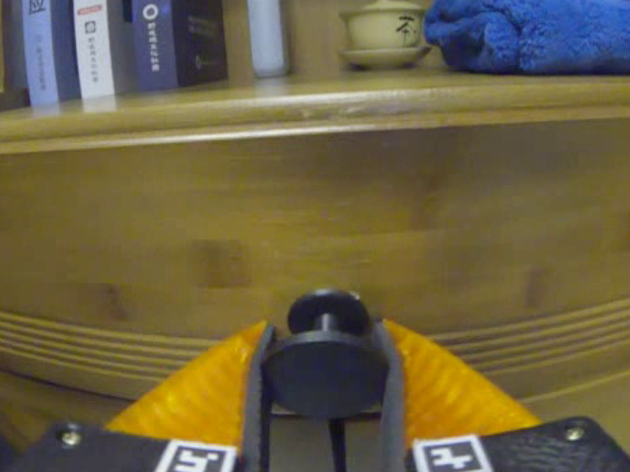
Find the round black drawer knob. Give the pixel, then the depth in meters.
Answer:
(328,362), 0.126 meters

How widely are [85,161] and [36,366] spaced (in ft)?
0.420

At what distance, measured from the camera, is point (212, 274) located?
0.156 metres

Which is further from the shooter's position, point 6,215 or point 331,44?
point 331,44

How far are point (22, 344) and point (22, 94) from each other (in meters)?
0.252

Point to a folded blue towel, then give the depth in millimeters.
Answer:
[583, 31], 162 millimeters

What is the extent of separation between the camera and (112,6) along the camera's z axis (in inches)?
11.24

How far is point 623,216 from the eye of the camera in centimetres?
14.4

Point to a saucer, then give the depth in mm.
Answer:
(383,60), 350 mm

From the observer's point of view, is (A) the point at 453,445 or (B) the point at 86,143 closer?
(A) the point at 453,445

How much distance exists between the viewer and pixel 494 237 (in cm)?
14.7

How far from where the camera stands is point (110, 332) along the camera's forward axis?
0.562ft

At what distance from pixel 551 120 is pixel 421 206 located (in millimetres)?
57

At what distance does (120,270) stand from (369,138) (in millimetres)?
107

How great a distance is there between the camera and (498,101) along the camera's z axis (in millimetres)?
135

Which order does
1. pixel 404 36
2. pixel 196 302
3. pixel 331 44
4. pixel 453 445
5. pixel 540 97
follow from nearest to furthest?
pixel 453 445 → pixel 540 97 → pixel 196 302 → pixel 404 36 → pixel 331 44

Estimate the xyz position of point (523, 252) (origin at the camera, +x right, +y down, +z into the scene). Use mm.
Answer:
(75, 9, 149)

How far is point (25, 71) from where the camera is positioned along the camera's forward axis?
30.4cm

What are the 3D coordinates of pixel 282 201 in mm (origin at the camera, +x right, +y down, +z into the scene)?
(-11, -12, 144)

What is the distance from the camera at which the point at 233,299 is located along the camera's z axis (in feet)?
0.525
